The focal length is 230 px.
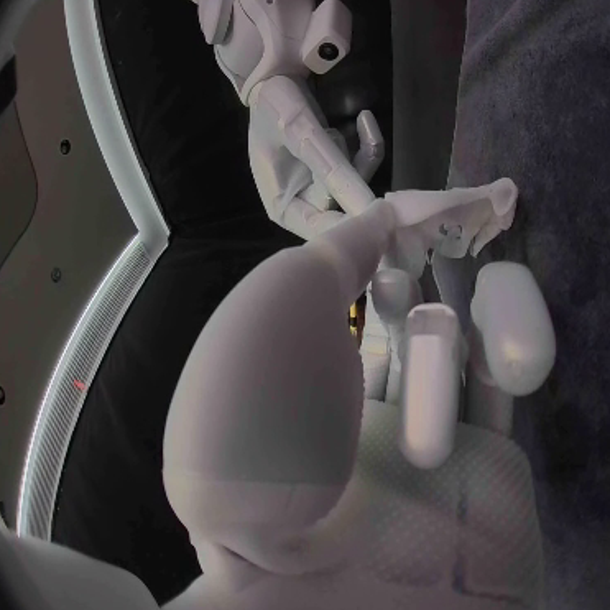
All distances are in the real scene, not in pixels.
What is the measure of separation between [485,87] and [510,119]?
0.110ft

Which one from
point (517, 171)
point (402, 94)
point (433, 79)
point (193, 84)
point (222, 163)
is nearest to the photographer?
point (517, 171)

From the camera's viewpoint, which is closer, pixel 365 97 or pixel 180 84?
pixel 365 97

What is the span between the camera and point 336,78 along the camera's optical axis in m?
0.606

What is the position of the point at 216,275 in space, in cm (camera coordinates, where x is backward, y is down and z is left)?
(-119.0, -12.6, 49.0)

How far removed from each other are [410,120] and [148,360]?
1212 millimetres

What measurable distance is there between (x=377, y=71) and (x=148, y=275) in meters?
1.542

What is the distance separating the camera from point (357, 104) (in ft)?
2.132

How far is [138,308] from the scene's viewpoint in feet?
3.782

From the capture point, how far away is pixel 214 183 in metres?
1.156

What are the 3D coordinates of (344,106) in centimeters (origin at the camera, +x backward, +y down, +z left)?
(-67.3, -57.3, -12.4)

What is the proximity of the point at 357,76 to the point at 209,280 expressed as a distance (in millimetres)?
1037

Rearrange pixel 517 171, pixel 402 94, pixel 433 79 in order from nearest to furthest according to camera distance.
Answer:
pixel 517 171, pixel 433 79, pixel 402 94

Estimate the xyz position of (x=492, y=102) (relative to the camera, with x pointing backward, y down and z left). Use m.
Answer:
(-0.087, -0.106, -0.116)

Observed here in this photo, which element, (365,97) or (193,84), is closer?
(365,97)

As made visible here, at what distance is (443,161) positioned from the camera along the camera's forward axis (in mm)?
196

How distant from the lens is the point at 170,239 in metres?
1.475

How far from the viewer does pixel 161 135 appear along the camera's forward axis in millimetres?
985

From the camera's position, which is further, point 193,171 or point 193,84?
point 193,171

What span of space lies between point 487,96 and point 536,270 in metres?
0.101

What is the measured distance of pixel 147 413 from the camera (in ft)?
2.567

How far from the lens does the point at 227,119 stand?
0.880 metres

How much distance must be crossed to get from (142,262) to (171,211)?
0.338 m
